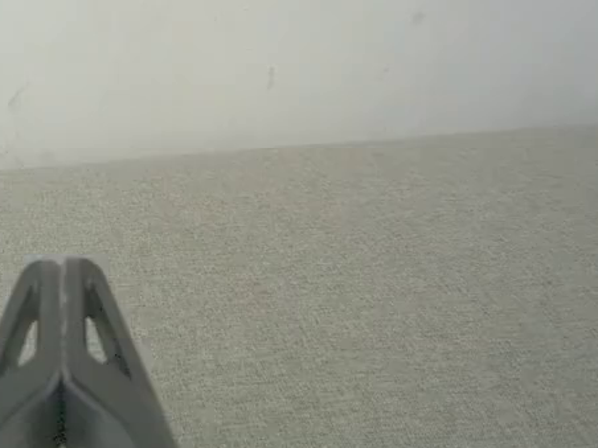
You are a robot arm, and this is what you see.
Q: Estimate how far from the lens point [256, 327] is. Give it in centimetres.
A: 30.9 cm.
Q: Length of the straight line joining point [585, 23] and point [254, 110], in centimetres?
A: 30.9 cm.
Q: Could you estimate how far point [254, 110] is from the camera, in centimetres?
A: 61.7 cm.
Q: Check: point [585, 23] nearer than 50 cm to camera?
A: No.
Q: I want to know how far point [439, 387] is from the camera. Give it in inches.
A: 11.8 in.
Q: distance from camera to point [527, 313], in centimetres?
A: 34.8 cm.
